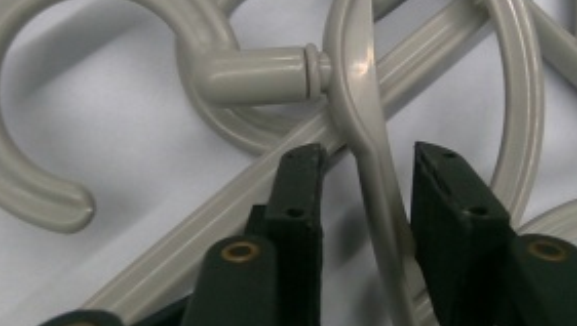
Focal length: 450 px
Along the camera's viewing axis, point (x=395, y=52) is 9.9 centimetres out.
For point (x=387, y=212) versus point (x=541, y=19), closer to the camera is point (x=387, y=212).
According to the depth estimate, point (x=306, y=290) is 7.3 centimetres from the camera.
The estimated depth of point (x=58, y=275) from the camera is 11.6 centimetres.
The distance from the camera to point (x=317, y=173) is 8.6 centimetres.
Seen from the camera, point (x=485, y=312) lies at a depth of 7.2 centimetres.
